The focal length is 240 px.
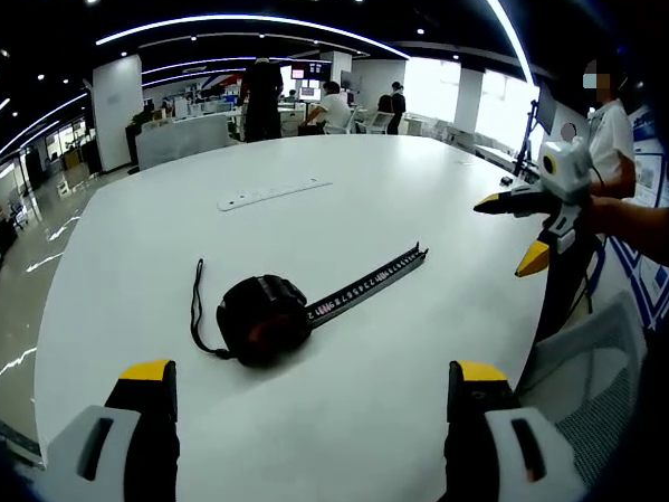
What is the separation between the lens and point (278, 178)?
635 millimetres

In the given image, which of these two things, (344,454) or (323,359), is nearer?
(344,454)

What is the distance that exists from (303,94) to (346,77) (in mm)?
1629

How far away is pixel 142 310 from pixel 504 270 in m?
0.654

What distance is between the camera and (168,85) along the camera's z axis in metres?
3.714

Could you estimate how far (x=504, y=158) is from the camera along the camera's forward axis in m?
2.741

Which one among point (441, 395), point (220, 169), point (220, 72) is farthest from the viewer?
point (220, 72)

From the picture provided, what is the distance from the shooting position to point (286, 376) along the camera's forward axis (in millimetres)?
220

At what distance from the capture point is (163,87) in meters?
3.656

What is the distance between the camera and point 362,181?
66.8cm

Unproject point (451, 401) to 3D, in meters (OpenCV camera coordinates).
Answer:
(0.053, 0.066, 0.080)

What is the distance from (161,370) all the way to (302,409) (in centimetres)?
16.4

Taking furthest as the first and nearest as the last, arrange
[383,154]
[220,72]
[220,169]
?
[220,72] > [383,154] > [220,169]

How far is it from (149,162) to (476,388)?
3.783 ft

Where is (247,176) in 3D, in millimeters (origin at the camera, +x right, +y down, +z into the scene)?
(-255, -223, 641)

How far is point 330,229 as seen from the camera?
17.55 inches

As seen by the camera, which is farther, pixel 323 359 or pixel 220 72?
pixel 220 72

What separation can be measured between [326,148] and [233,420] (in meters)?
1.015

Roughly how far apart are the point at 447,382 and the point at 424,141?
1.751 meters

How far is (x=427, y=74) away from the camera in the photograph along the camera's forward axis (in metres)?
4.301

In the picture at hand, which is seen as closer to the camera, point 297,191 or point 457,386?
point 457,386

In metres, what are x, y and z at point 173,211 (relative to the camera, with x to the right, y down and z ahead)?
(-0.376, -0.096, 0.458)

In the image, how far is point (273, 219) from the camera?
1.501 ft
